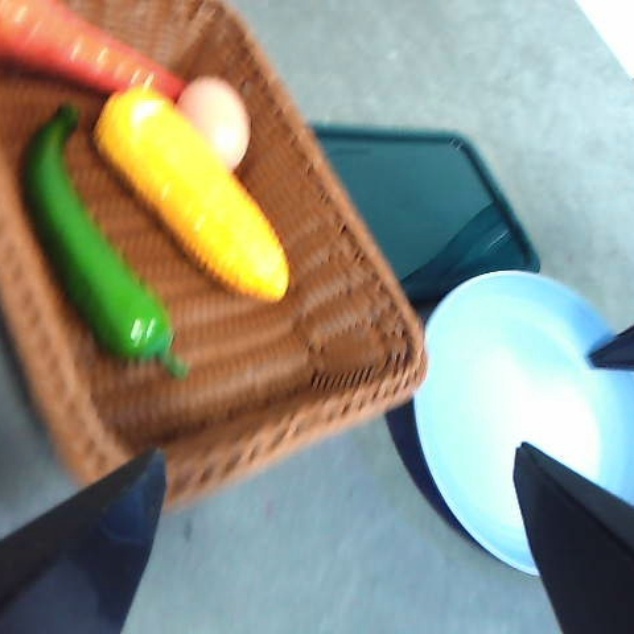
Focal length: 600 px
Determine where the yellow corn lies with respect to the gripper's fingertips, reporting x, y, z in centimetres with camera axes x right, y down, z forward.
-7.9, -9.6, 19.5
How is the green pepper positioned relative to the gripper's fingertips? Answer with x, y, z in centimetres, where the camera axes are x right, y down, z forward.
-11.7, -6.1, 16.2
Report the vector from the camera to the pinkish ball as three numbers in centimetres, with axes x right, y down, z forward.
-7.5, -11.9, 36.1
